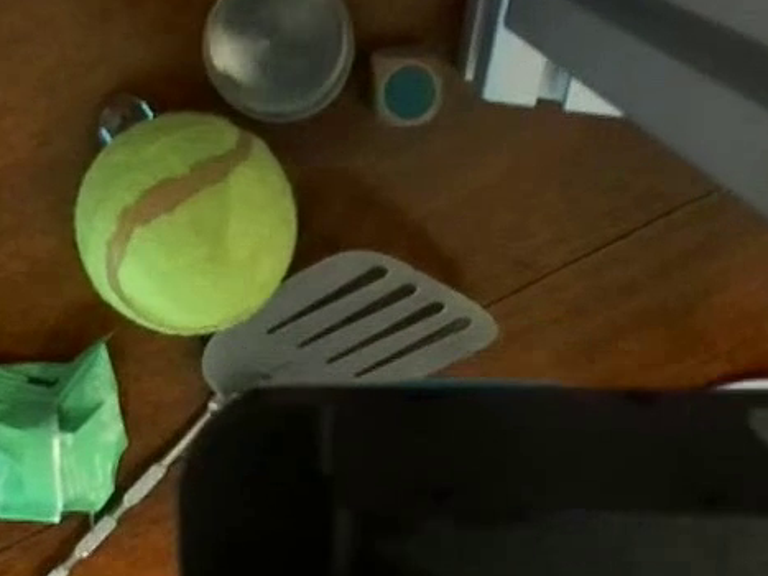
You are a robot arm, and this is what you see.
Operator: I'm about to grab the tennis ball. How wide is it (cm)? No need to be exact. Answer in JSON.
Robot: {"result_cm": 6}
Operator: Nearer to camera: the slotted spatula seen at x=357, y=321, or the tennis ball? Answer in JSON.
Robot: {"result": "tennis ball"}
